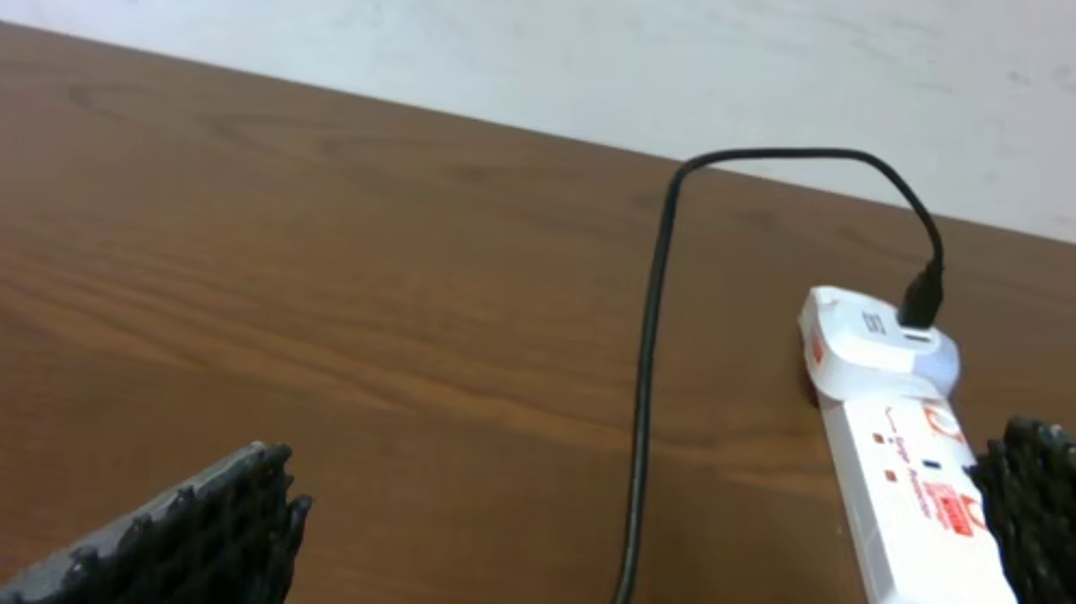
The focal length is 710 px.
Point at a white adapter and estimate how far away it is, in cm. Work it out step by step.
Position in the image: (880, 364)
Opposite edges: (838, 478), (969, 447)
Apparent size = √((969 - 838)² + (478 - 447)²) = 135 px
Actual size ≈ 6.4 cm
Depth = focal length · actual size / apparent size = 710 · 6.4 / 135 = 33.7 cm
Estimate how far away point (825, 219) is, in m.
0.556
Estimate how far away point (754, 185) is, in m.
0.590
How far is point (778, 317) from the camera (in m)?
0.429
